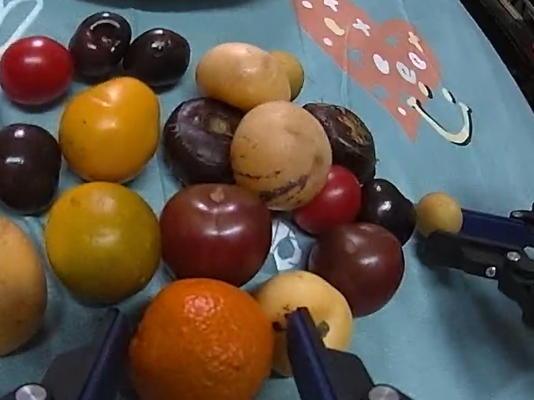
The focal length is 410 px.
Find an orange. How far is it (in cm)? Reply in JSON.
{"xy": [200, 354], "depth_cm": 10.2}
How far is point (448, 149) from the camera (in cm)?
25.5
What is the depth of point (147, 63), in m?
0.172
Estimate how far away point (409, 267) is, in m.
0.195
